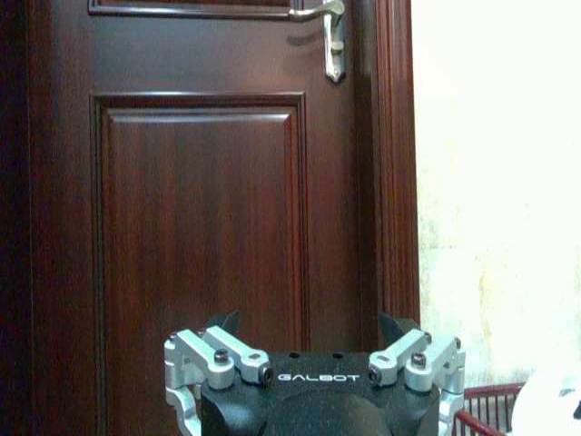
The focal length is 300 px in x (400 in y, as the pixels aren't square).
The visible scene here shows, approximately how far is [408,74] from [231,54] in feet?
1.214

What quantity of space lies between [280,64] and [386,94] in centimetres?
24.1

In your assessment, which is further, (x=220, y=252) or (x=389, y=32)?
(x=220, y=252)

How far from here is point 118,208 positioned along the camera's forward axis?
0.611 m

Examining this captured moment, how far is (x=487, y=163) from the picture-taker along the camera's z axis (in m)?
0.590

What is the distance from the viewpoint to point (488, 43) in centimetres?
59.9

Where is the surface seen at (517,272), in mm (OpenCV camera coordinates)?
(445, 80, 588)

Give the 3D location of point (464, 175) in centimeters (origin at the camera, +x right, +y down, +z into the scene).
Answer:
(33.5, -6.5, 58.4)

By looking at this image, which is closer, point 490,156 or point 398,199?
point 398,199

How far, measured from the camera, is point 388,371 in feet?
0.400

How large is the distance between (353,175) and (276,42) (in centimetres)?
28.1

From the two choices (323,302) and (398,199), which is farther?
(323,302)

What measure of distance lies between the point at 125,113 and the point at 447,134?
0.660 metres

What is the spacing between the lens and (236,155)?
640 millimetres

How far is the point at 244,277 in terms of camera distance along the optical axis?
2.095 feet

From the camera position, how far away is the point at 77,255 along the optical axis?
0.599 metres

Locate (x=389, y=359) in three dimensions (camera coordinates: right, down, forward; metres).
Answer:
(0.041, 0.046, 0.129)

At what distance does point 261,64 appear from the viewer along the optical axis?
649 millimetres

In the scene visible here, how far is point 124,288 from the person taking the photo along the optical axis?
611mm

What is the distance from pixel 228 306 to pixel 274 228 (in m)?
0.161

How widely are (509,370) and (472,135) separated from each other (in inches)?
13.96
